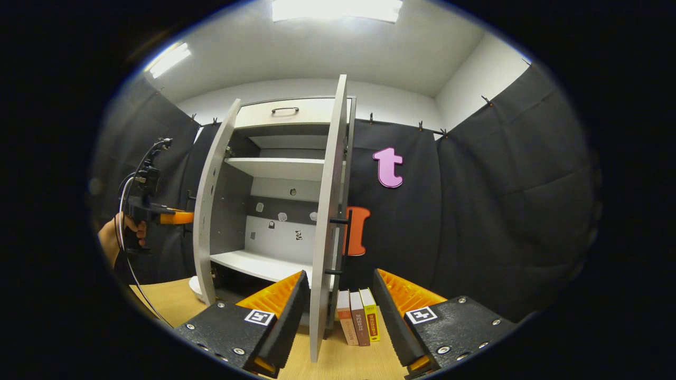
How far from the point at (239, 218) is the point at (275, 85)?
(1) 23.9 inches
(2) 86.3 inches
(3) 12.6 inches
(4) 45.4 inches
2
Does the point at (294, 125) or the point at (376, 153) sit farther from the camera?
(1) the point at (376, 153)
(2) the point at (294, 125)
1
How far away does the point at (239, 218) sit from the point where this was shot?
(1) 13.8 inches
(2) 43.9 inches
(3) 24.6 inches
(4) 78.4 inches
3
